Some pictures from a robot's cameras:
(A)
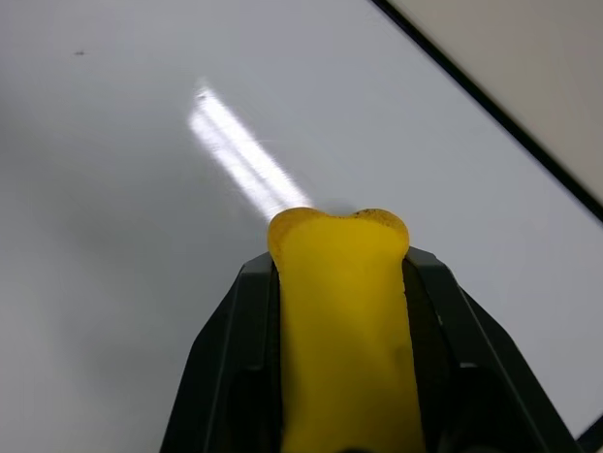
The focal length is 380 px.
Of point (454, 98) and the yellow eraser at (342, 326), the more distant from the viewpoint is point (454, 98).
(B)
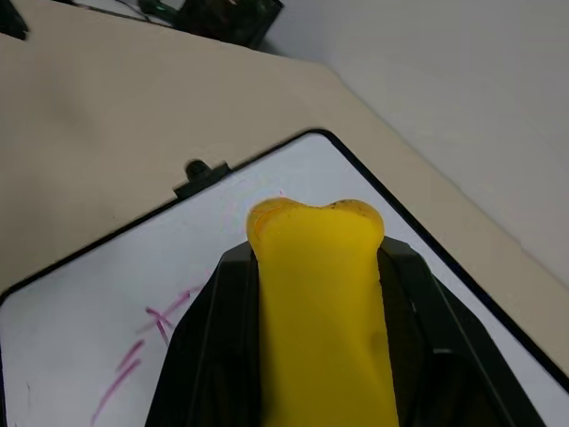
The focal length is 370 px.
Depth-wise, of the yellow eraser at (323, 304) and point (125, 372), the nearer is the yellow eraser at (323, 304).
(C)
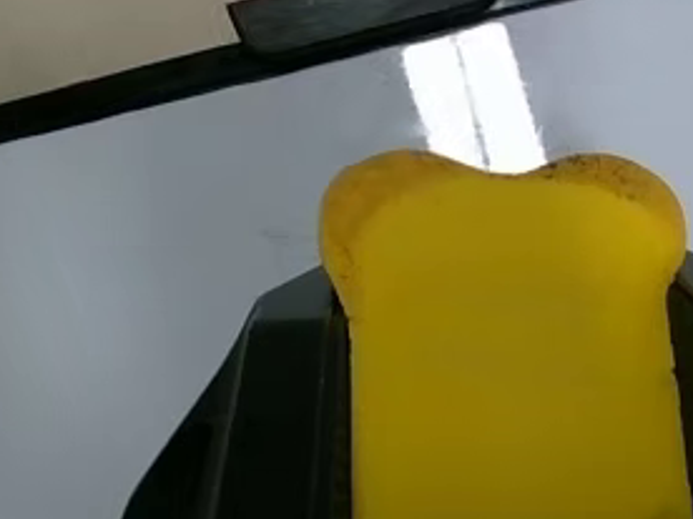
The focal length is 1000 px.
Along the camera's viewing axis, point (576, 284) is 7.9cm out.
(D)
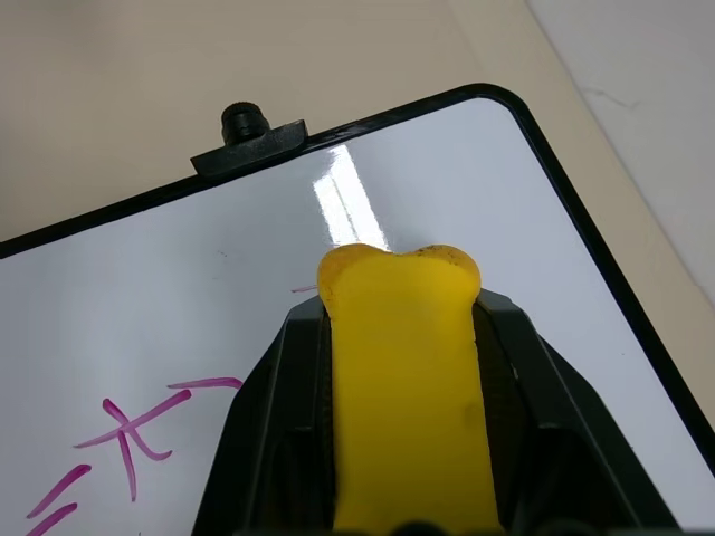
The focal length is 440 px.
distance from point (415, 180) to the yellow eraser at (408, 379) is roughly 5.8cm
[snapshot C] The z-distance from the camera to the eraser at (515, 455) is 7.5cm.
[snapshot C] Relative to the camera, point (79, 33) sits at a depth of 12.8cm.
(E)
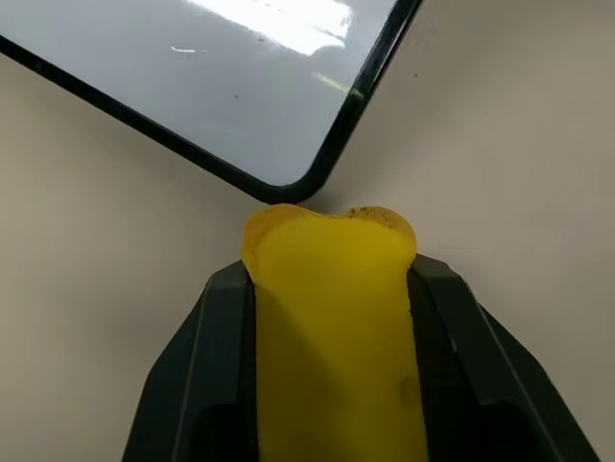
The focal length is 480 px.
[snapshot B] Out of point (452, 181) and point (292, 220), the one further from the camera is point (452, 181).
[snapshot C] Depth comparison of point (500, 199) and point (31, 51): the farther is point (31, 51).
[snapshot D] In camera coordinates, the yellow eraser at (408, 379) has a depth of 7.6cm.
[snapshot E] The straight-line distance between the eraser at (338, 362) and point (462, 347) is 2.1cm.
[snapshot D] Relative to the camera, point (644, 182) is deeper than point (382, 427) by 4.7cm.
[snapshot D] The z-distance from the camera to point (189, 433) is 10.1cm.
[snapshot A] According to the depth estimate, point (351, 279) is 7.6cm from the camera.
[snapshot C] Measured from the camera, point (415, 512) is 7.3cm away.
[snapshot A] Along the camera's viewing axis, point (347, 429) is 6.4cm out.
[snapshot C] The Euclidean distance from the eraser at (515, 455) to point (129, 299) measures 5.1cm.
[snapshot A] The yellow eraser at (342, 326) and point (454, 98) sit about 8.9cm from each other.
